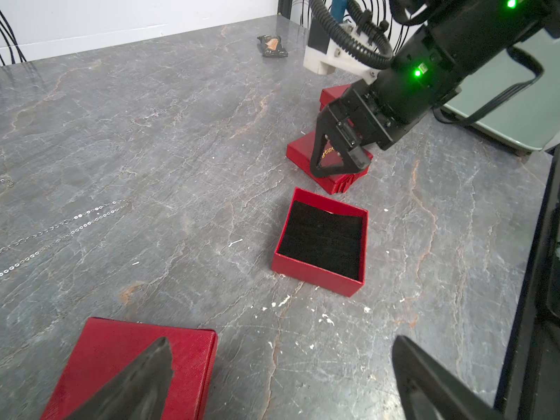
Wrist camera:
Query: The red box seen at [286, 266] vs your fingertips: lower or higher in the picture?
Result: Higher
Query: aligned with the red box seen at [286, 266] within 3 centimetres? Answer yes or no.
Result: No
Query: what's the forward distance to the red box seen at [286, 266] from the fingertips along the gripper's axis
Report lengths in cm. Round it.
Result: Approximately 11 centimetres
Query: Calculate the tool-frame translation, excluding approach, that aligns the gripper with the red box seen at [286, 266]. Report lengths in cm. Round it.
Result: Right by 1 centimetre / down by 5 centimetres
